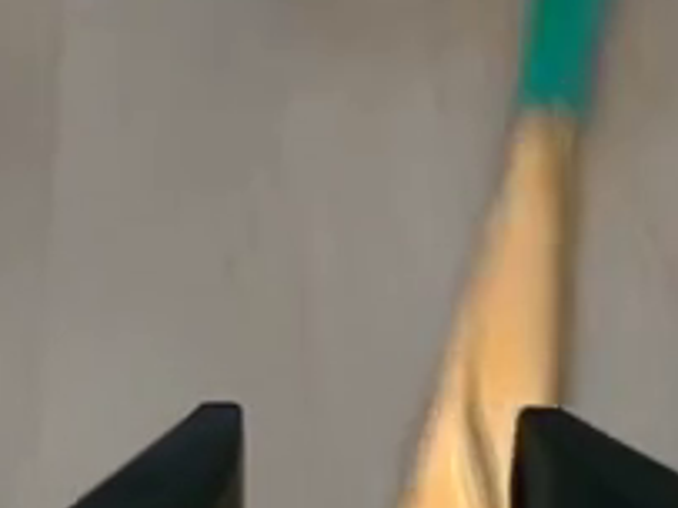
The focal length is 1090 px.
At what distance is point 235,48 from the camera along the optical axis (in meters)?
0.199

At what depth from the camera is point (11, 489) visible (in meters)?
0.170

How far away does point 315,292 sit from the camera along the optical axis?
16.6 centimetres

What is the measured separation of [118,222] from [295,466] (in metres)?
0.060

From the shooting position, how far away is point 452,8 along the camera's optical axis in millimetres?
182

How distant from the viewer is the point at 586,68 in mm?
165

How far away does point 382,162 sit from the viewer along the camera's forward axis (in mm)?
172

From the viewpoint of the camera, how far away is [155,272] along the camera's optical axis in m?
0.180

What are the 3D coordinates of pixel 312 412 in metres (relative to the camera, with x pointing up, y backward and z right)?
(-0.023, -0.157, -0.004)

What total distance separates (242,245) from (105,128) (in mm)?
46

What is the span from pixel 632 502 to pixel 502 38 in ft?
0.353

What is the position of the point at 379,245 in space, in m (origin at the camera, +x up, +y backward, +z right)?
(0.001, -0.165, 0.006)

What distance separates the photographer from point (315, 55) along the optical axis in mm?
190

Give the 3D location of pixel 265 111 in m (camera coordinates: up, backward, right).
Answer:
(0.025, -0.188, -0.013)

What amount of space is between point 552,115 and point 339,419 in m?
0.055

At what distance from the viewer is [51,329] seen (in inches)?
7.22

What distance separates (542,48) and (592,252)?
3.8cm

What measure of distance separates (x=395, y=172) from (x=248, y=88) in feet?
0.122
